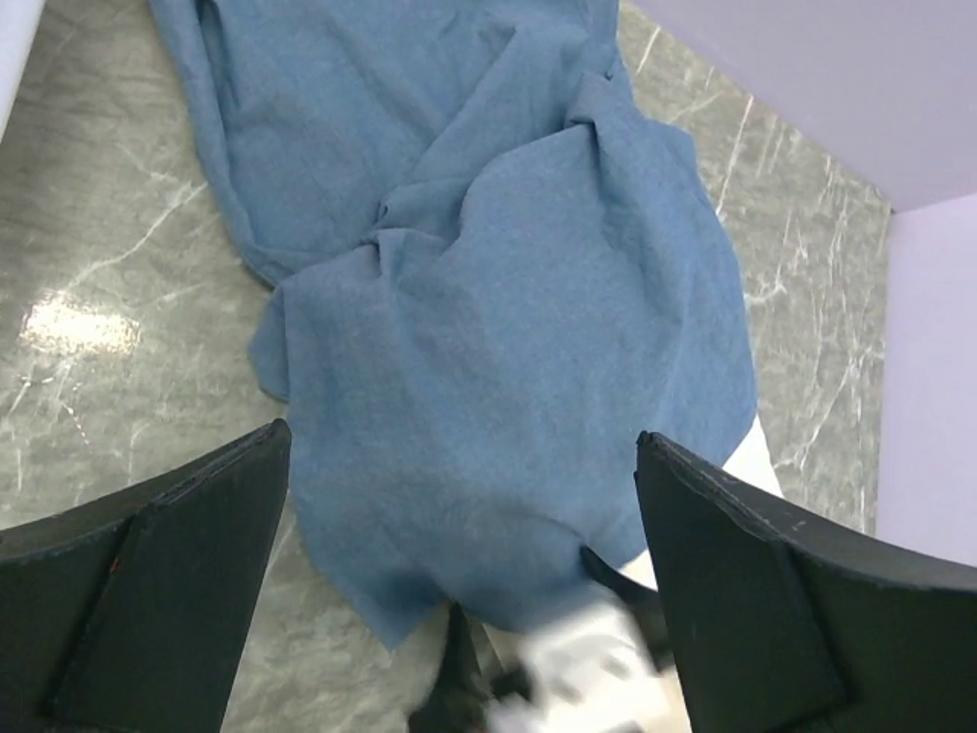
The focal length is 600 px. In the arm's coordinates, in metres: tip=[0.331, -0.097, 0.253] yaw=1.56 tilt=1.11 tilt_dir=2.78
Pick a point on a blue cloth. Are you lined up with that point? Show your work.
Blue cloth: at (493, 251)
Going straight down, the gripper lands at: (245, 437)
Error right in the image ≈ 0.110 m
Error up in the image ≈ 0.108 m
Image right, in the arm's axes = (cos(yaw), sin(yaw)) = (cos(1.56), sin(1.56)) = (0.011, 1.000)
Image up, in the arm's axes = (-sin(yaw), cos(yaw)) = (-1.000, 0.011)
Move = error right * image right + error up * image up = 0.110 * (0.011, 1.000) + 0.108 * (-1.000, 0.011) = (-0.107, 0.111) m
Target = tip + move = (0.331, -0.097) + (-0.107, 0.111) = (0.224, 0.014) m
Length of the move = sqrt((-0.107)^2 + 0.111^2) = 0.154 m
Lined up (within 0.02 m)? 0.154 >= 0.02, so no
